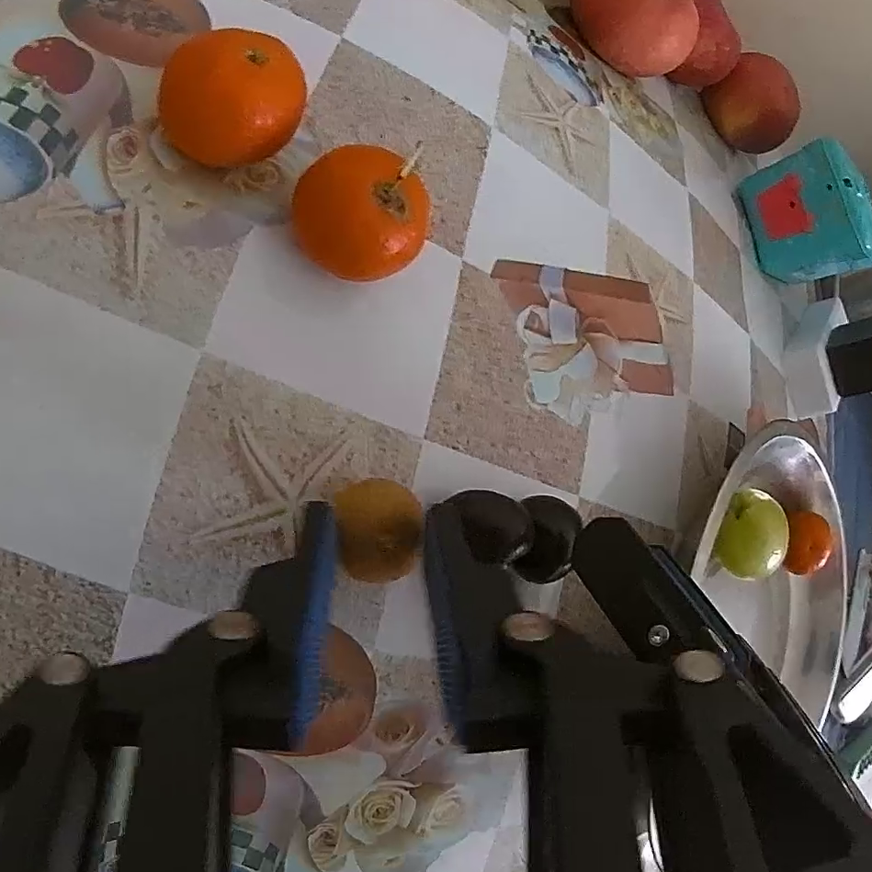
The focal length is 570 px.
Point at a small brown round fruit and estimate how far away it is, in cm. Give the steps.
Location: (381, 520)
Edges: (374, 478), (386, 582)
Size in pixels = √((386 − 374)² + (582 − 478)²) = 105 px
Actual size ≈ 2.6 cm
Depth = focal length × actual size / size in pixels = 570 × 2.6 / 105 = 14.1 cm
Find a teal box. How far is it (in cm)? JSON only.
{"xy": [810, 213], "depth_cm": 26.6}
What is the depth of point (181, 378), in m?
0.13
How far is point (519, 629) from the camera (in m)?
0.08
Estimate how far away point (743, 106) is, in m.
0.30
